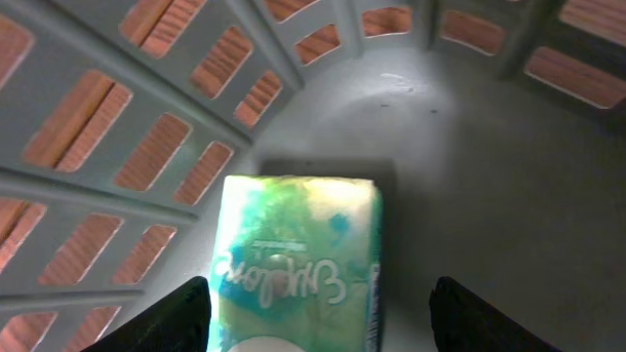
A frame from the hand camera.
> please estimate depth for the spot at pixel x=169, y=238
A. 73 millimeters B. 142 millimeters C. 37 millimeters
B.
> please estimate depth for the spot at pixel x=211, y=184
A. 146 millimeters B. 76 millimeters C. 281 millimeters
A.
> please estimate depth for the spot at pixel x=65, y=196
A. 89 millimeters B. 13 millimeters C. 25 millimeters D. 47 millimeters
A.
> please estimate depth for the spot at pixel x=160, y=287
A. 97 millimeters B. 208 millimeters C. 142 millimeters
C.
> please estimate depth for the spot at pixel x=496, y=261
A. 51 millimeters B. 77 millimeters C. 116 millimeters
C.
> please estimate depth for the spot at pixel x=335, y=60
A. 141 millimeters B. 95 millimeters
A.
